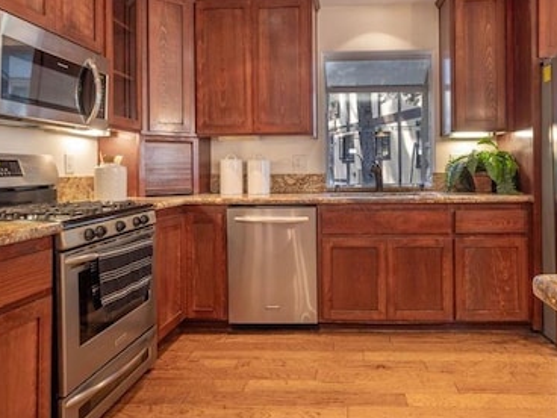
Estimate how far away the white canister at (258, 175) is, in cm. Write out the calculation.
Edge pixels: (258, 158), (258, 196)
Actual span ≈ 29.2 cm
Apparent span = 196 − 158 = 38 px
Focal length ≈ 420 px
Distance from the camera = focal length × actual span / apparent span = 420 × 29.2 / 38 = 322.7 cm
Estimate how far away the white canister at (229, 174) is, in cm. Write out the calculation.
Edge pixels: (230, 156), (231, 196)
Actual span ≈ 31.0 cm
Apparent span = √((231 − 230)² + (196 − 156)²) = 40 px
Distance from the camera = focal length × actual span / apparent span = 420 × 31.0 / 40 = 325.5 cm
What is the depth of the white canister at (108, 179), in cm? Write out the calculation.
Edge pixels: (110, 163), (110, 201)
Actual span ≈ 23.1 cm
Apparent span = 201 − 163 = 38 px
Distance from the camera = focal length × actual span / apparent span = 420 × 23.1 / 38 = 255.3 cm
